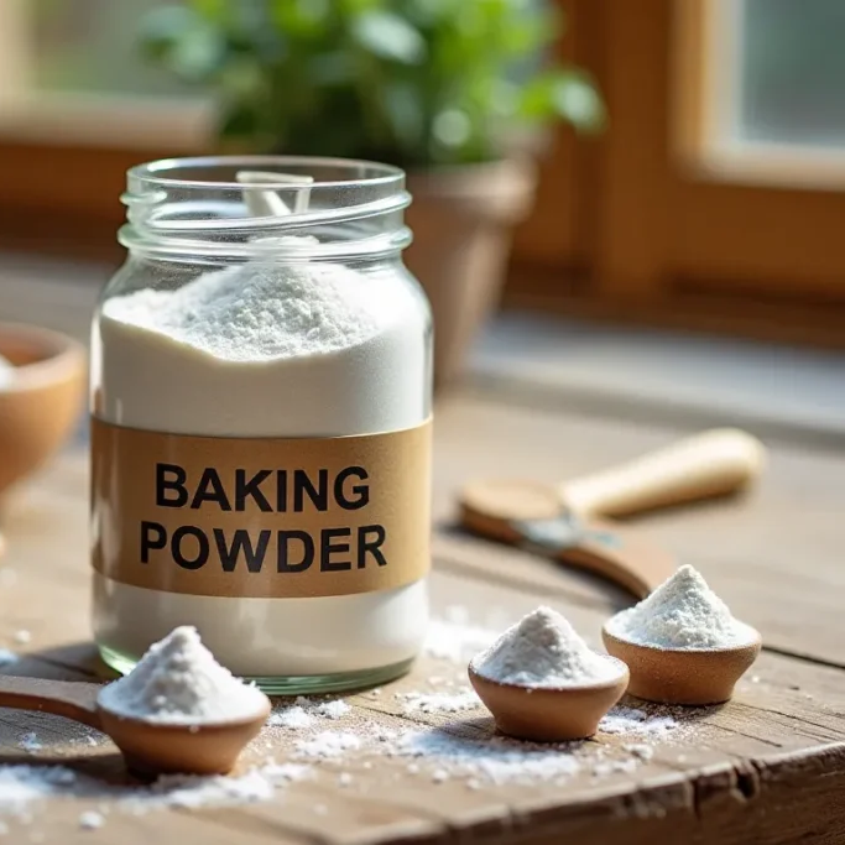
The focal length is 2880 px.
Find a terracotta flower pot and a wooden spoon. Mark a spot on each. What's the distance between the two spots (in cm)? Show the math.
Terracotta flower pot: pixel (464, 248), depth ≈ 105.5 cm
Wooden spoon: pixel (614, 496), depth ≈ 89.6 cm
Gap across the image ≈ 9.3 cm
Depth gap = 105.5 - 89.6 = 15.9 cm
Total distance = sqrt(gap across the image^2 + depth gap^2) = sqrt(9.3^2 + 15.9^2) = 18.4 cm
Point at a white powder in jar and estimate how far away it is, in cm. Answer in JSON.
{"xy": [269, 390], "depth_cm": 70.9}
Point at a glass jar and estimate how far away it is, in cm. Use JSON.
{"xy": [262, 422], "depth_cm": 71.0}
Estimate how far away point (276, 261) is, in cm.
72.2
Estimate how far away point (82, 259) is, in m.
1.443
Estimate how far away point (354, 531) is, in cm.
71.8
